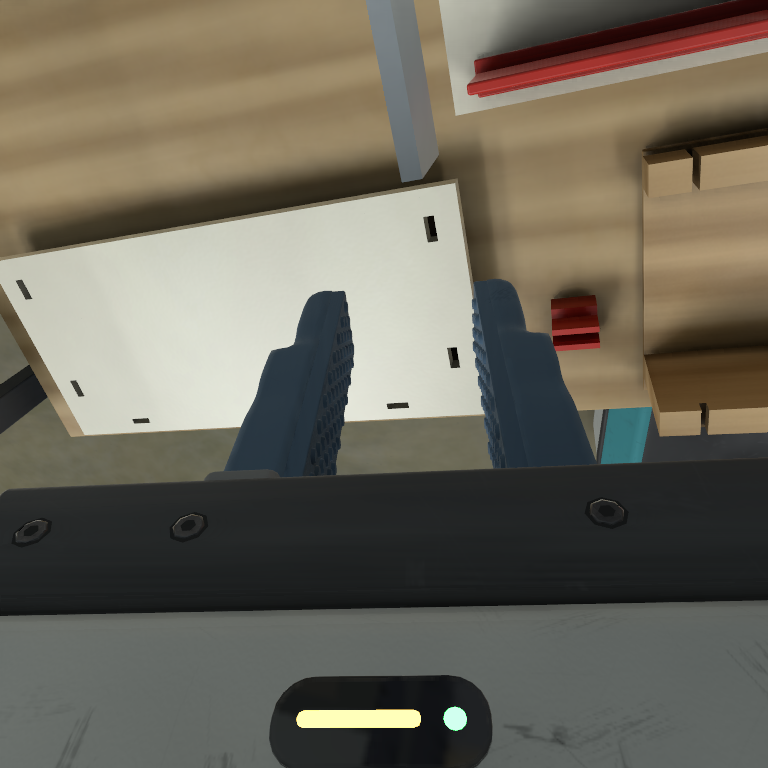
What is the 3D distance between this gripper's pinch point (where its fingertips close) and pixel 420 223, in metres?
0.239

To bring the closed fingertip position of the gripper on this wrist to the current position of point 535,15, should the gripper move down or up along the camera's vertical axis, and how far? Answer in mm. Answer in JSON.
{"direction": "up", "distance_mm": 123}

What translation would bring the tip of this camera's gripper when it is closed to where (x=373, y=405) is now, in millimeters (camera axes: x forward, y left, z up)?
(307, 16, -35)

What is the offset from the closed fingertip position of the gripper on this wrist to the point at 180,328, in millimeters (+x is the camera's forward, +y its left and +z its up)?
(309, 168, 26)

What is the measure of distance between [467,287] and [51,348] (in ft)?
1.188

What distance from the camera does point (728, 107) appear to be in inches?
13.54

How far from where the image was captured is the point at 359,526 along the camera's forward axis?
7.2cm

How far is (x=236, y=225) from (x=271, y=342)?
91 millimetres

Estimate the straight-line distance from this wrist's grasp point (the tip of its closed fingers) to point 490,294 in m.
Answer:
0.025

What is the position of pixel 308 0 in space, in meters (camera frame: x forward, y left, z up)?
(0.363, 0.046, 0.233)

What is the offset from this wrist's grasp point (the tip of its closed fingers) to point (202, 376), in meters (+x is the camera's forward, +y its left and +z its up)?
(0.330, 0.157, -0.012)

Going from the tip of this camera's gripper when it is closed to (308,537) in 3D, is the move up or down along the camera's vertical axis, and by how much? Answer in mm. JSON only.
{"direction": "down", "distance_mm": 36}

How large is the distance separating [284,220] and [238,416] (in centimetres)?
18.1

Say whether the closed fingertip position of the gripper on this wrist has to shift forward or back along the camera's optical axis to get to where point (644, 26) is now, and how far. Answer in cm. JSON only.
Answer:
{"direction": "forward", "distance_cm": 5.7}

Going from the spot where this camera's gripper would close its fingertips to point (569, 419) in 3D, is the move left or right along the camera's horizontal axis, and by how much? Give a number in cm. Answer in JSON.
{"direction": "right", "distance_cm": 2.5}

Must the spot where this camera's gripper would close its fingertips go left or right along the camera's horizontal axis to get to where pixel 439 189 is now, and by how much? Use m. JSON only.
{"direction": "right", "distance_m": 0.027}

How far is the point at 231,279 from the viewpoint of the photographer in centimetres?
43.8

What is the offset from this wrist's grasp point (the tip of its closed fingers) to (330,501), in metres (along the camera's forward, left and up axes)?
(-0.087, 0.014, -0.033)

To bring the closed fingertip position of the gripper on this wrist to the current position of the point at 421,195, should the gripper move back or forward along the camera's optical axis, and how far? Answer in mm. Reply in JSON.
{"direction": "forward", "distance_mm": 213}

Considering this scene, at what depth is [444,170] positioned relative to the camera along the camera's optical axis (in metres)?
0.397
